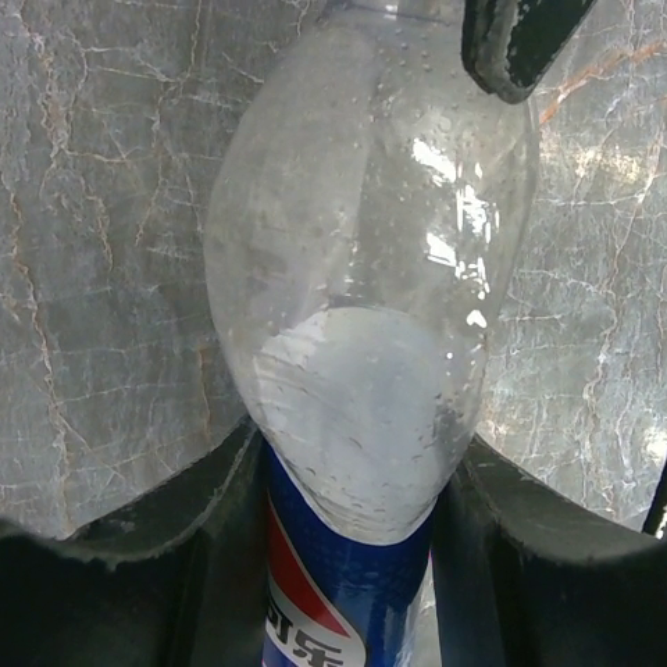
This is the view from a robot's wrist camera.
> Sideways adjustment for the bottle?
right 0.3 cm
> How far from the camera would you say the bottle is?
7.7 cm
